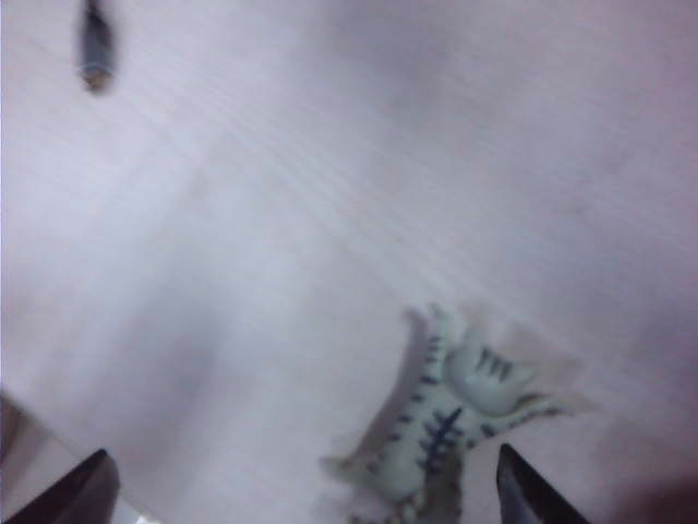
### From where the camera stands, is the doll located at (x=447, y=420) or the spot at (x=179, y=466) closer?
Closer: the doll located at (x=447, y=420)

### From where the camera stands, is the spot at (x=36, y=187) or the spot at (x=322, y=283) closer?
Closer: the spot at (x=322, y=283)

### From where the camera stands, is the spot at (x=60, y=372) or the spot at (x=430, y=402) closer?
Closer: the spot at (x=430, y=402)

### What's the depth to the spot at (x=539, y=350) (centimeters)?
Estimated at 12.9 cm.

